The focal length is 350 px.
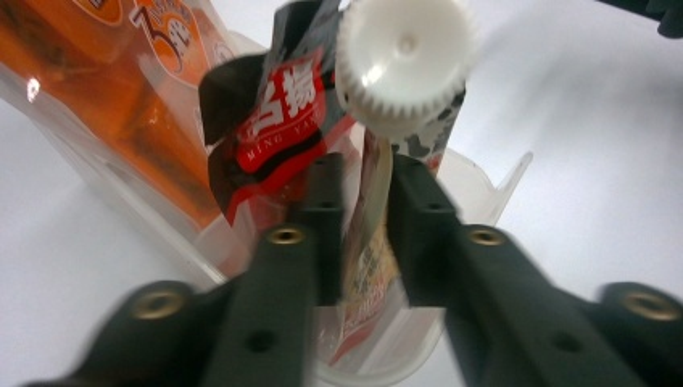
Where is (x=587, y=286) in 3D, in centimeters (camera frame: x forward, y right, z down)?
(21.4, 15.1, 5.7)

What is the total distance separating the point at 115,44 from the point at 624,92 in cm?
43.8

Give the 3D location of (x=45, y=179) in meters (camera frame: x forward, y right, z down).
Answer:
(0.223, -0.190, -0.009)

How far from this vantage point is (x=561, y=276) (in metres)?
0.216

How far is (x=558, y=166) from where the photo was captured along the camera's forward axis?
27.7 cm

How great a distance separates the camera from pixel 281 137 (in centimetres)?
12.1

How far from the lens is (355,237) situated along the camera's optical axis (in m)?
0.103

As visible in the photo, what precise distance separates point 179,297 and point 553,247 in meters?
0.237

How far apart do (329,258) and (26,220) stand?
22.0cm

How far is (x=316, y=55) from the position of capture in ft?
0.373

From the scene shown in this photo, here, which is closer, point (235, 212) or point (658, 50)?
point (235, 212)

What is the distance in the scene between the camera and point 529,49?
38.9cm

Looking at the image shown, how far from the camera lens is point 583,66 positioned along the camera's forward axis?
1.238 feet

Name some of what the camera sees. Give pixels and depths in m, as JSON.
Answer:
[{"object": "black-and-red packet", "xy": [269, 121], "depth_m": 0.113}, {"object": "ribbed white cap", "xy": [406, 62], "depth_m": 0.076}]

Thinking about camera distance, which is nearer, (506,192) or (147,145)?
(147,145)

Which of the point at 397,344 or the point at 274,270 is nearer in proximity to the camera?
the point at 274,270

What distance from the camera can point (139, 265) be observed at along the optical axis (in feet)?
0.637

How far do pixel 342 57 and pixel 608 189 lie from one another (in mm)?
280
